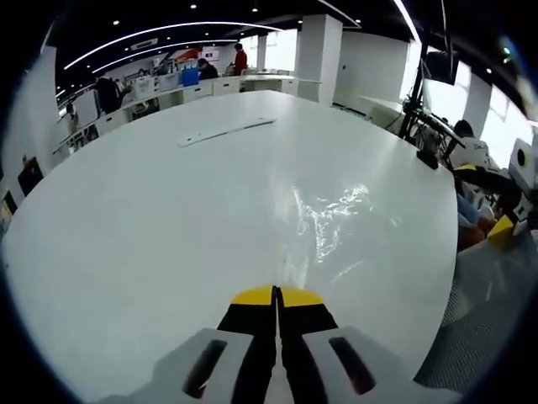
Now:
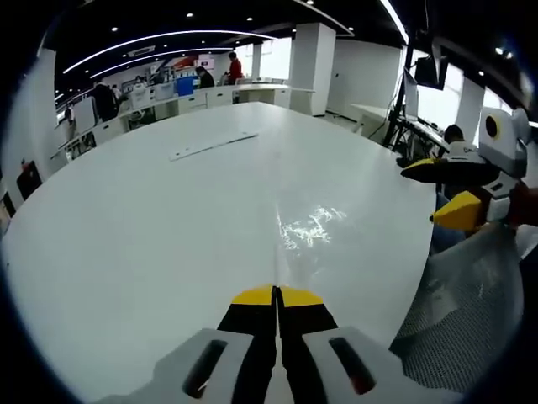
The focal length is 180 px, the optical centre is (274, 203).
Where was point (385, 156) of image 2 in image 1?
[402, 147]
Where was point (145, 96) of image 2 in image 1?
[148, 87]
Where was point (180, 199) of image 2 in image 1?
[189, 189]
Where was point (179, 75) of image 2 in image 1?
[183, 67]
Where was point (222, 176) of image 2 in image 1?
[236, 163]
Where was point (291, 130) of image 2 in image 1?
[305, 118]
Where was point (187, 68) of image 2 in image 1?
[191, 60]
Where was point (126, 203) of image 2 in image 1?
[127, 194]
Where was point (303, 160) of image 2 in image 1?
[322, 148]
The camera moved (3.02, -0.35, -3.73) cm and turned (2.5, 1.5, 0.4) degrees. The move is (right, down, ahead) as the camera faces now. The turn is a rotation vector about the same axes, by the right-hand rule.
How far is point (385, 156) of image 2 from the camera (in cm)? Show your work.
In image 1: (402, 147)
Lens distortion: too large to triangulate
Depth by eye ~ 56.3 cm
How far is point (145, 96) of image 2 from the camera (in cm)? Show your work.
In image 1: (148, 87)
Lens distortion: too large to triangulate
Depth by eye ~ 124.0 cm
